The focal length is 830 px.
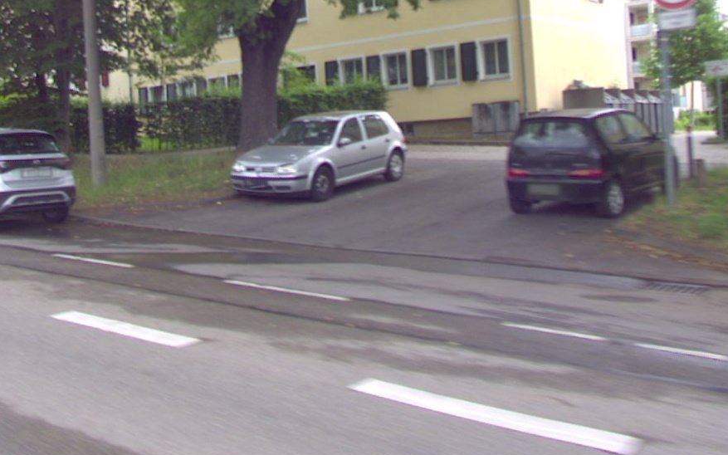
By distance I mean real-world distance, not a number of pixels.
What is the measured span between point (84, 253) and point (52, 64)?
828 centimetres

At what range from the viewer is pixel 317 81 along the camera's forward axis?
31402 mm

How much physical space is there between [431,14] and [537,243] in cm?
1941

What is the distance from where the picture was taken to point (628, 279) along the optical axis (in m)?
8.56

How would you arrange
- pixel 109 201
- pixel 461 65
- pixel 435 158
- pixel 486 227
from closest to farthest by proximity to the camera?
pixel 486 227
pixel 109 201
pixel 435 158
pixel 461 65

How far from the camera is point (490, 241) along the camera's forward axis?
1083 centimetres

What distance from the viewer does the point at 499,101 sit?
27.6m

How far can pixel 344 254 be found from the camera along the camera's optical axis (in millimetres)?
10501

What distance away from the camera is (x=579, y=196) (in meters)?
11.4

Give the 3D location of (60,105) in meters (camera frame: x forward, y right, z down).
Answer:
(19.66, -7.53, -2.90)

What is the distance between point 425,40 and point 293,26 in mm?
11017

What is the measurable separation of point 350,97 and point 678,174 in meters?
14.7

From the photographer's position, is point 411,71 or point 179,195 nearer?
point 179,195

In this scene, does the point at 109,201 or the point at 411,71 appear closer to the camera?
the point at 109,201

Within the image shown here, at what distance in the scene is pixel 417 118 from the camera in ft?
96.3

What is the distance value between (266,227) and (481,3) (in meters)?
17.4

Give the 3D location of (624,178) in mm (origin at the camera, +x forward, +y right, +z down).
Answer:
(11448, 3388, -651)

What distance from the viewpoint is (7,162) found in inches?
464

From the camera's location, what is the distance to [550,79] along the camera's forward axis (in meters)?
27.9

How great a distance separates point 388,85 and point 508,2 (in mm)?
4673

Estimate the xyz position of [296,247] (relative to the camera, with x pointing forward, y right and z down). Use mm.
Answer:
(10976, -895, 245)

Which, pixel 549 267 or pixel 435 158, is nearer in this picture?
pixel 549 267

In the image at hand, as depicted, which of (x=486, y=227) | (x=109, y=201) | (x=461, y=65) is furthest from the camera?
(x=461, y=65)
